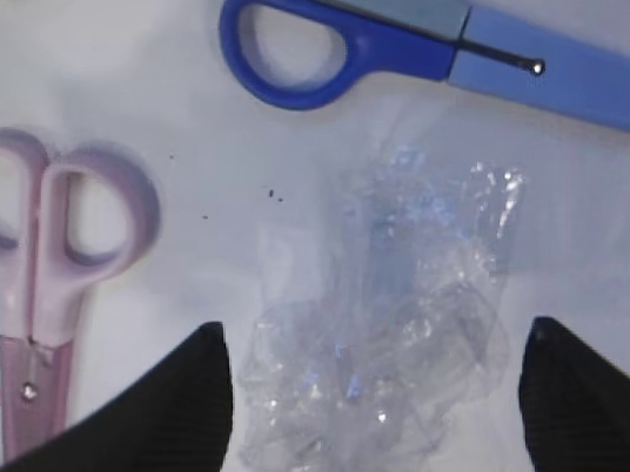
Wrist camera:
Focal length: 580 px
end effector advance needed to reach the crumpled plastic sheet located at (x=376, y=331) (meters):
0.033
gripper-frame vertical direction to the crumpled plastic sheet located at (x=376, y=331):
down
